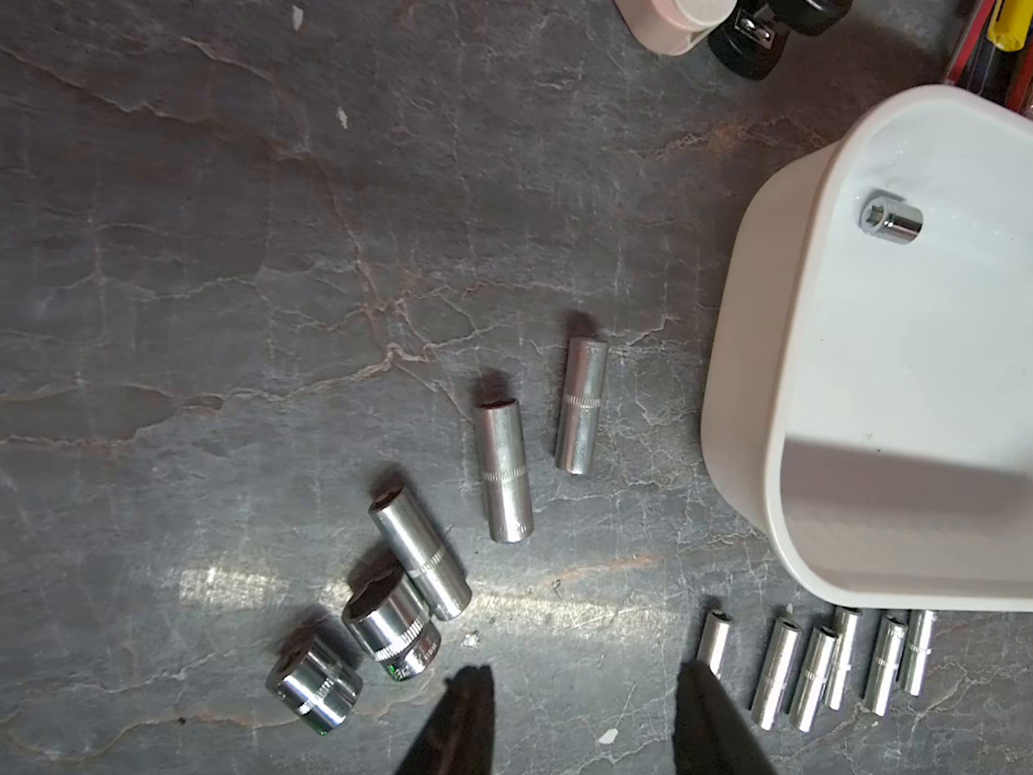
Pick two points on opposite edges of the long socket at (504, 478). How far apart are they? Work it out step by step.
Actual size ≈ 4.9 cm
Edges: (495, 403), (513, 542)
Apparent size = sqrt((513 - 495)^2 + (542 - 403)^2) = 140 px
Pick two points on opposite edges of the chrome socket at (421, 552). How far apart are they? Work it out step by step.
Actual size ≈ 5.0 cm
Edges: (385, 493), (459, 613)
Apparent size = sqrt((459 - 385)^2 + (613 - 493)^2) = 141 px
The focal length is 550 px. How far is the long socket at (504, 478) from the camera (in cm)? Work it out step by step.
Depth = focal length * actual size / apparent size = 550 * 4.9 / 140 = 19.2 cm
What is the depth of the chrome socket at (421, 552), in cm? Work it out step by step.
Depth = focal length * actual size / apparent size = 550 * 5.0 / 141 = 19.5 cm
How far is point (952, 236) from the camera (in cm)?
26.5
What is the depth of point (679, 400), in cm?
23.4
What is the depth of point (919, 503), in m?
0.28
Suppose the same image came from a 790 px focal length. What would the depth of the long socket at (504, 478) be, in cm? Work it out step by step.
Depth = focal length * actual size / apparent size = 790 * 4.9 / 140 = 27.7 cm
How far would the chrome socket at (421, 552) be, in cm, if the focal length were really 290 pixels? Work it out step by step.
Depth = focal length * actual size / apparent size = 290 * 5.0 / 141 = 10.3 cm
